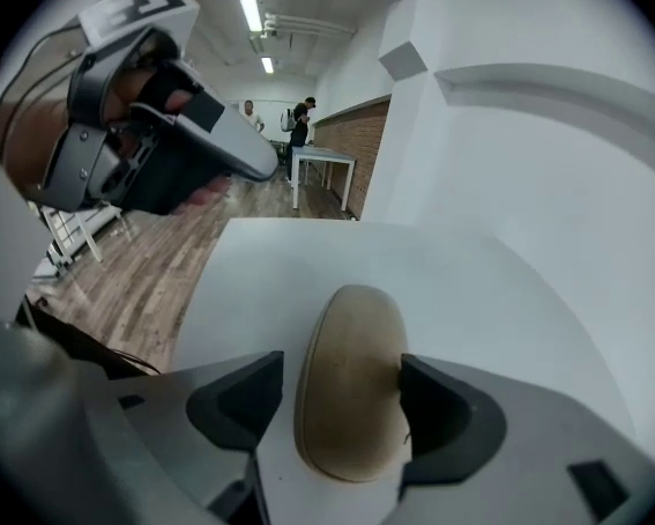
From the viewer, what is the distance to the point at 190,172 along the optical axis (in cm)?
10.7

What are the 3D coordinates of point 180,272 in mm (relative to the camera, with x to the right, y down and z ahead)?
(-1235, 70, 1230)

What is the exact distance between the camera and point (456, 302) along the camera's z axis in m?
0.246

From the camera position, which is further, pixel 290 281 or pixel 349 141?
pixel 349 141

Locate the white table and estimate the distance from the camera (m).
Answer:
(460, 273), 0.315 m

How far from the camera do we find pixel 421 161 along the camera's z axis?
939 millimetres

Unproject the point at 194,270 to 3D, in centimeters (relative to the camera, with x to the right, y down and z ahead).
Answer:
(-111.6, 5.3, 127.3)

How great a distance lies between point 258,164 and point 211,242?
185.8cm

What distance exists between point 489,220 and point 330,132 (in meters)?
3.597

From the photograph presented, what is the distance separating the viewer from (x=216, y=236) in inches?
66.20

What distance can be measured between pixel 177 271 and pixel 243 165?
1.667 meters

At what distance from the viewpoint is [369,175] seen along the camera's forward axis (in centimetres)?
182.3

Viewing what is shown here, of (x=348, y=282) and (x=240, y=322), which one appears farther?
(x=348, y=282)

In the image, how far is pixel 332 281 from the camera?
24.5 centimetres

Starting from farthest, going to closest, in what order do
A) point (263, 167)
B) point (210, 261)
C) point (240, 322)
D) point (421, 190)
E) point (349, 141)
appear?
1. point (349, 141)
2. point (421, 190)
3. point (210, 261)
4. point (240, 322)
5. point (263, 167)

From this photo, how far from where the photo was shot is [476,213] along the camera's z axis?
2.216 ft

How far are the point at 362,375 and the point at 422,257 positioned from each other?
1.080 feet

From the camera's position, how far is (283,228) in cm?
34.5
